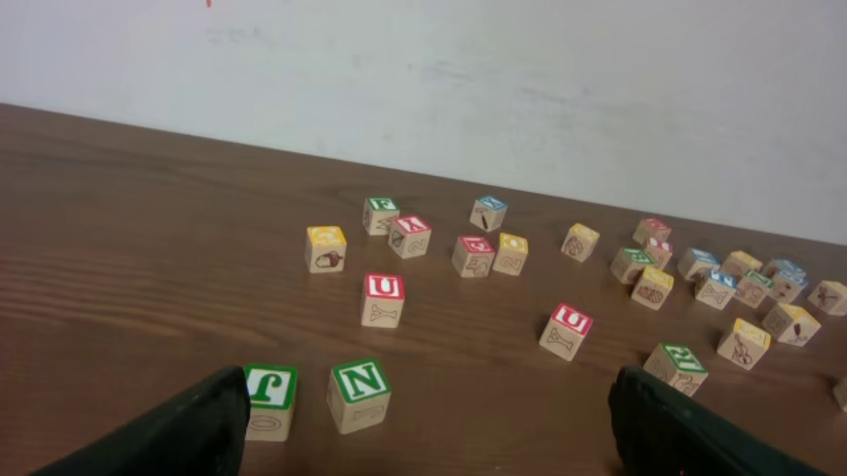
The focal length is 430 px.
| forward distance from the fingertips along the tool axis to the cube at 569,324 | 214 millimeters |
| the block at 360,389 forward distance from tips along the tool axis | 119 millimeters |
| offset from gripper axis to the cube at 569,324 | Right 117 millimeters, then down 145 millimeters |
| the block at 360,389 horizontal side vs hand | Left |
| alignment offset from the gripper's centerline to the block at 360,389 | Left 38 millimeters, then down 120 millimeters |
